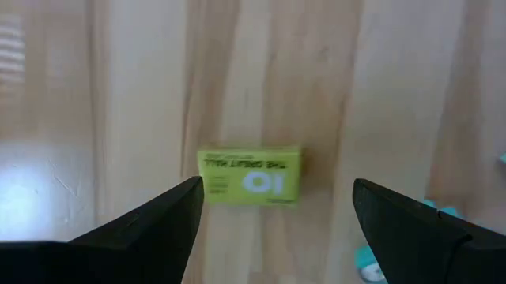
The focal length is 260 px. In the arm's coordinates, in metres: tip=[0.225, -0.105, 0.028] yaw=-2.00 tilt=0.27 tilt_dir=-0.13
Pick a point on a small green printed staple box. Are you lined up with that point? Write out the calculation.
Small green printed staple box: at (249, 177)
Spot straight below the gripper: (278, 181)
Gap right in the picture ~ -0.014 m
Gap up in the picture ~ 0.001 m
Picture right, in the arm's axes = (cos(yaw), sin(yaw)) = (cos(-2.00), sin(-2.00)) = (-0.416, -0.909)
Picture up, in the arm's axes = (-sin(yaw), cos(yaw)) = (0.909, -0.416)
Move = gap right * picture right + gap up * picture up = -0.014 * (-0.416, -0.909) + 0.001 * (0.909, -0.416) = (0.007, 0.012) m
New position = tip + move = (0.225, -0.105) + (0.007, 0.012) = (0.232, -0.093) m
Length of the move = sqrt(0.007**2 + 0.012**2) = 0.014 m
Lined up (within 0.02 m)? 0.014 < 0.02, so yes
